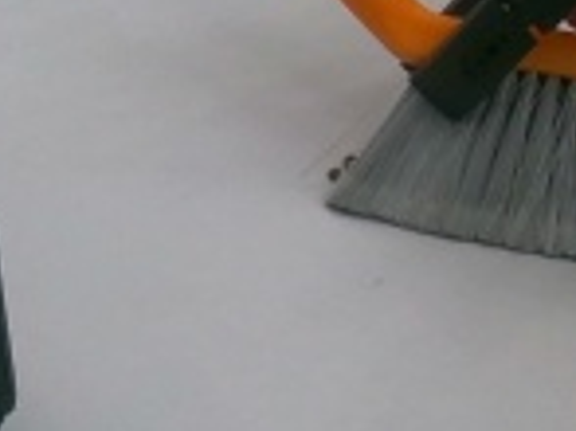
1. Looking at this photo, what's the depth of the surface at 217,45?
Close to 39.2 cm.
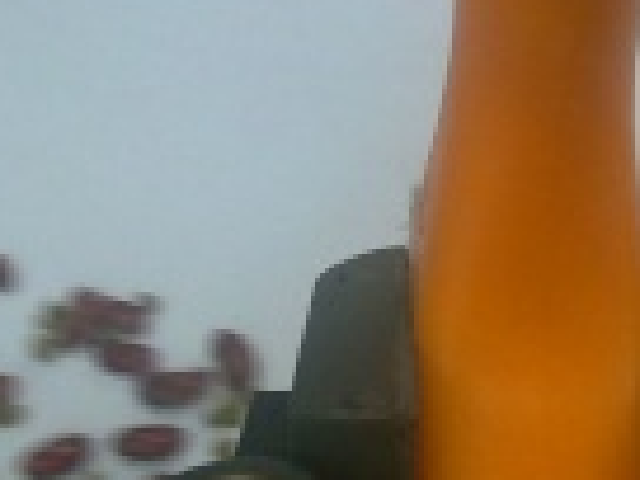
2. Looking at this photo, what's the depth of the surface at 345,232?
Close to 26.7 cm.
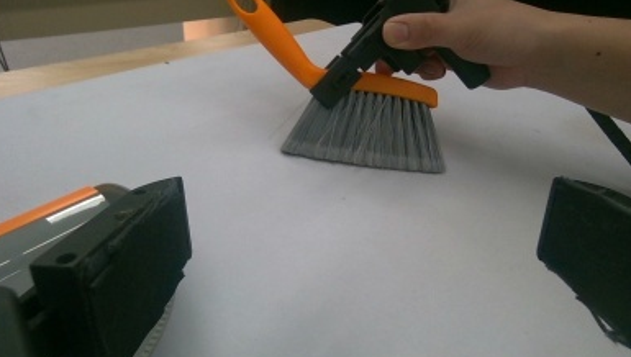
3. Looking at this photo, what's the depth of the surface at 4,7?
Close to 114.3 cm.
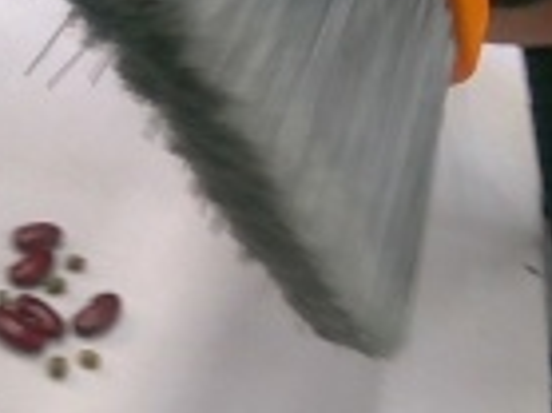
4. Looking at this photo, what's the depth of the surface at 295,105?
Close to 9.4 cm.
